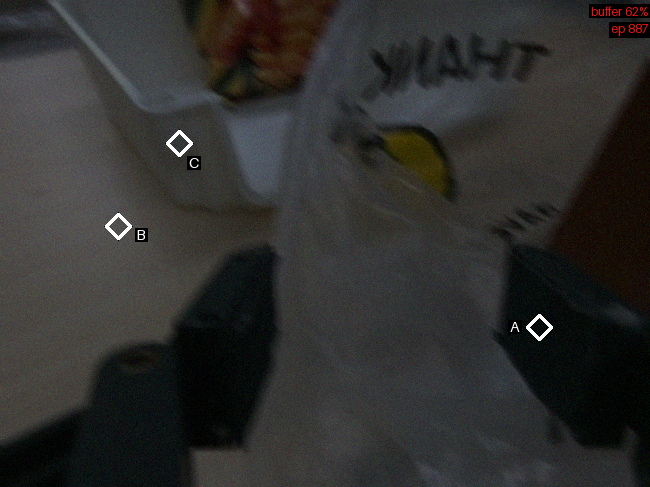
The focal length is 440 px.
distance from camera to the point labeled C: 22 cm.
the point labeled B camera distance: 26 cm.
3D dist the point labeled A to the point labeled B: 24 cm.
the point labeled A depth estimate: 8 cm.
